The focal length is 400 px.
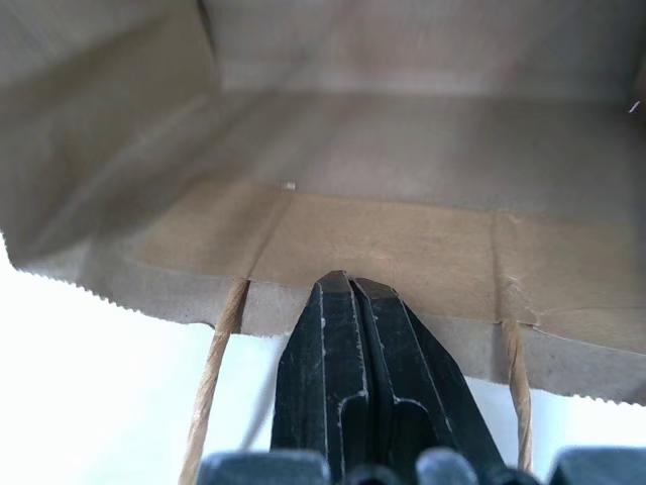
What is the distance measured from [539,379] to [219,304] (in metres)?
0.084

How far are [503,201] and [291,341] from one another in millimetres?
94

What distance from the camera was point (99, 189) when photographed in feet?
0.472

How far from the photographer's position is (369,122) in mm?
179

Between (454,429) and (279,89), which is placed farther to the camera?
(279,89)

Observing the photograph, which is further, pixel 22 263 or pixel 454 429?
pixel 22 263

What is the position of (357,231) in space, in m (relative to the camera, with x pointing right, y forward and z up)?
(0.013, 0.129, 0.003)

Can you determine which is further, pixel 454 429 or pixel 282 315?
pixel 282 315

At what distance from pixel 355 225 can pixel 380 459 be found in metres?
0.079

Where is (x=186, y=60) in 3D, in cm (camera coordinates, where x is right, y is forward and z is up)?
(-6.3, 18.9, 8.7)

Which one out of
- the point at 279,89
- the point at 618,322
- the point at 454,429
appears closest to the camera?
the point at 454,429

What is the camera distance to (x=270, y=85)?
206 millimetres

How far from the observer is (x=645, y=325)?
0.092 metres

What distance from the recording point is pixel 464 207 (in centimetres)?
13.2

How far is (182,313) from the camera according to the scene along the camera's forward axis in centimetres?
11.7

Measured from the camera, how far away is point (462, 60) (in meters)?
0.178

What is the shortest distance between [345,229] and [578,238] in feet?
0.228

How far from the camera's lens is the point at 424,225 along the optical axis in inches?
5.03

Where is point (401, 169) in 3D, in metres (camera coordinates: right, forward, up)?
(0.032, 0.151, 0.028)

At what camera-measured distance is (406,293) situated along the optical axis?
0.350 feet

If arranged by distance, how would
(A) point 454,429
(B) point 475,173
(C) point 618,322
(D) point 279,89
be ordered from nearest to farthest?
(A) point 454,429, (C) point 618,322, (B) point 475,173, (D) point 279,89
